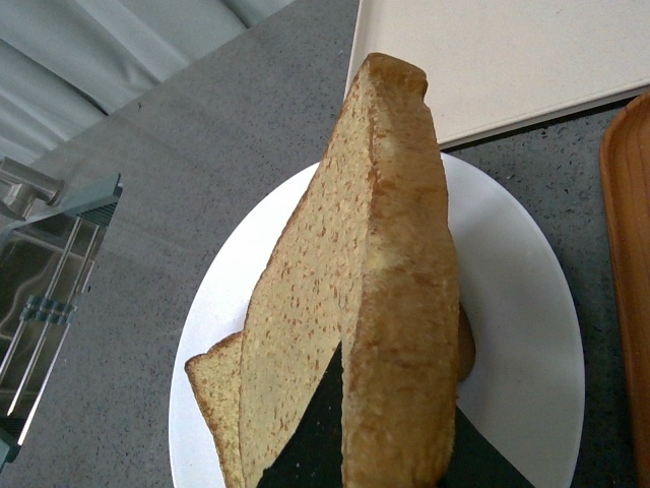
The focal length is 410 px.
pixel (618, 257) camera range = 5.7 in
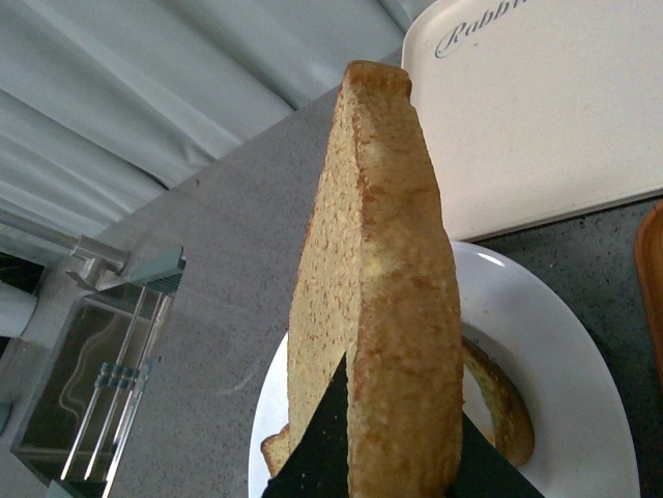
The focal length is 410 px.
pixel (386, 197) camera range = 3.0 in
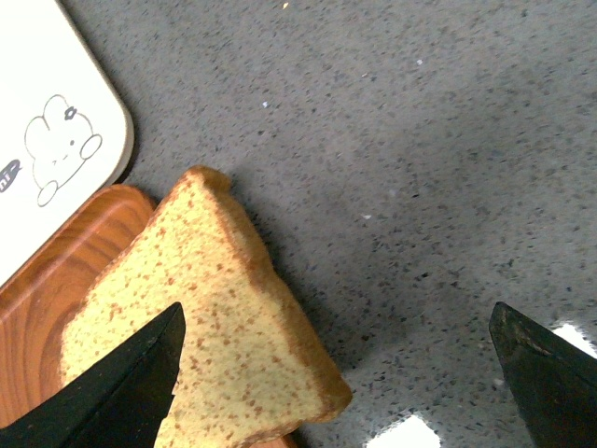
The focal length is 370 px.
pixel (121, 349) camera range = 3.1 in
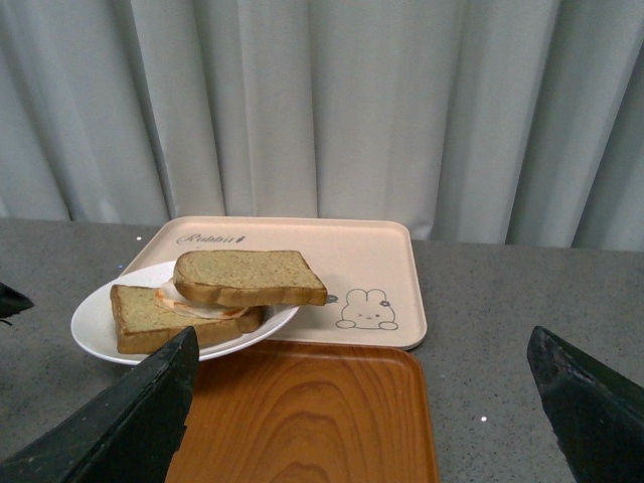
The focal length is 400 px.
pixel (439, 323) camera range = 17.5 in
